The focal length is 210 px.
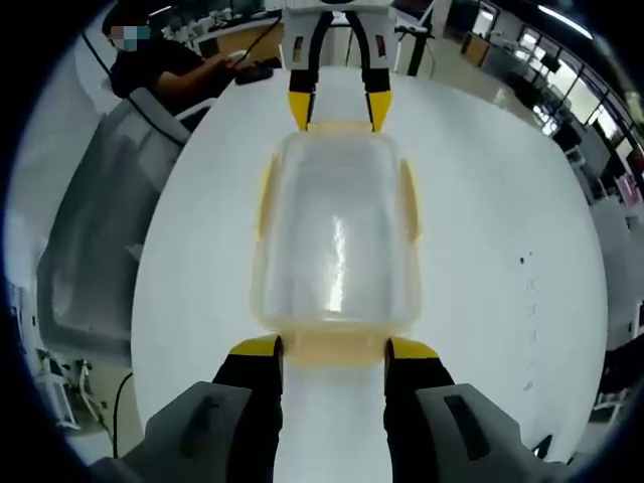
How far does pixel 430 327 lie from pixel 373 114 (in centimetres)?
22.4

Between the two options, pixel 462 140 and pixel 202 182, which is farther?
pixel 462 140

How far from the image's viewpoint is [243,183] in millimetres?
266

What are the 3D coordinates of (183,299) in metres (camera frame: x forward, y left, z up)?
(0.210, 0.179, -0.067)

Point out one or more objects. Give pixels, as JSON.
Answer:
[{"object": "container", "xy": [335, 236]}]

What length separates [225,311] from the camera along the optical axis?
0.21 meters

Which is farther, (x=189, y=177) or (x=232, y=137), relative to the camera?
(x=232, y=137)

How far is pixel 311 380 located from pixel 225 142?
1.200 ft

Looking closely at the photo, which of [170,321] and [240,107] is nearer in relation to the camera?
[170,321]

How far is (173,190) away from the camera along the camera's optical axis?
26.6 centimetres

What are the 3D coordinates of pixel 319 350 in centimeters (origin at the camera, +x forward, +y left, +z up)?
(11.1, 0.6, -6.1)

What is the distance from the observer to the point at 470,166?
0.29 metres

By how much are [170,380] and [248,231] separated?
22.7cm

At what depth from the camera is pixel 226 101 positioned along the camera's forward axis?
0.35 metres

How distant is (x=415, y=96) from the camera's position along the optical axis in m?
0.36

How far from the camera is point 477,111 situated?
368 mm

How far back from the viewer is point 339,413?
17.2 centimetres

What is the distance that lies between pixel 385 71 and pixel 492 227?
0.26 metres
